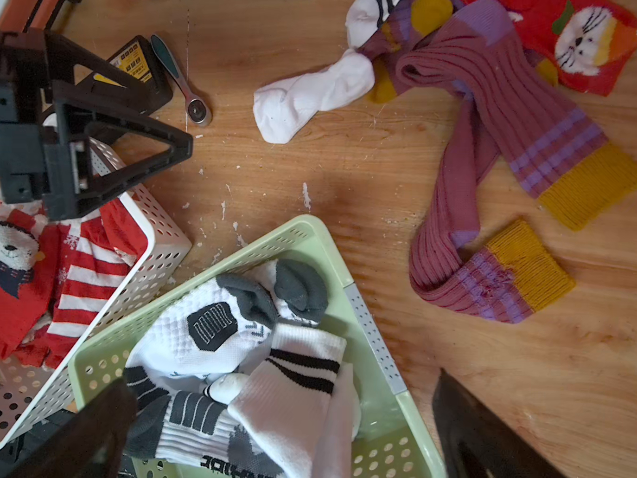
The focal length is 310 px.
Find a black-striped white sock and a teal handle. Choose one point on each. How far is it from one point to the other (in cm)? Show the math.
Black-striped white sock: pixel (279, 406), depth: about 24.9 cm
Teal handle: pixel (159, 46), depth: about 41.7 cm
Gap in the image plane: about 38.9 cm
Depth gap = 41.7 - 24.9 = 16.8 cm
Total distance = sqrt(gap in the image plane^2 + depth gap^2) = sqrt(38.9^2 + 16.8^2) = 42.4 cm
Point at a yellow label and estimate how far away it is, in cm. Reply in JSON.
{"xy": [131, 62], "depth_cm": 40.6}
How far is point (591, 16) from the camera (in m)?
0.28
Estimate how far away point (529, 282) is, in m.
0.27
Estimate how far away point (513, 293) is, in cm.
27.0
